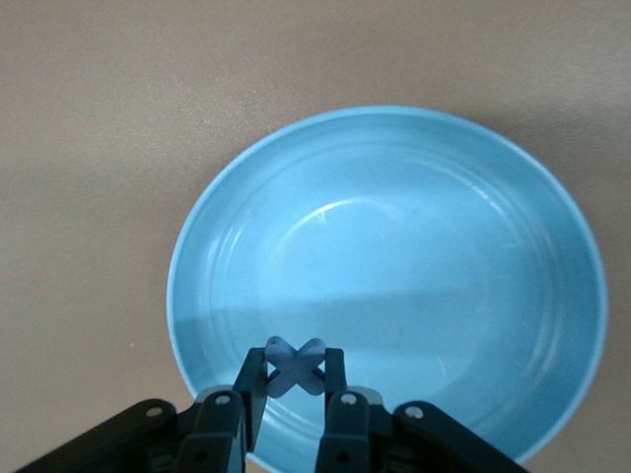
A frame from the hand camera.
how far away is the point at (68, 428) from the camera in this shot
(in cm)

About 24.4 centimetres from the camera.

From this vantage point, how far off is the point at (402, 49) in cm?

I'd say 17.1 centimetres.

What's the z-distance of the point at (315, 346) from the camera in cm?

That's 15.1 centimetres.

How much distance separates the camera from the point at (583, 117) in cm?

Estimated at 17.1 centimetres.

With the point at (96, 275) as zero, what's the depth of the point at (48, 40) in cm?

Depth difference is -3.0 centimetres.

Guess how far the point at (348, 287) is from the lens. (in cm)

19.6 centimetres, roughly.

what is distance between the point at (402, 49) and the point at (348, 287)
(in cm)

Close to 11.5 centimetres.

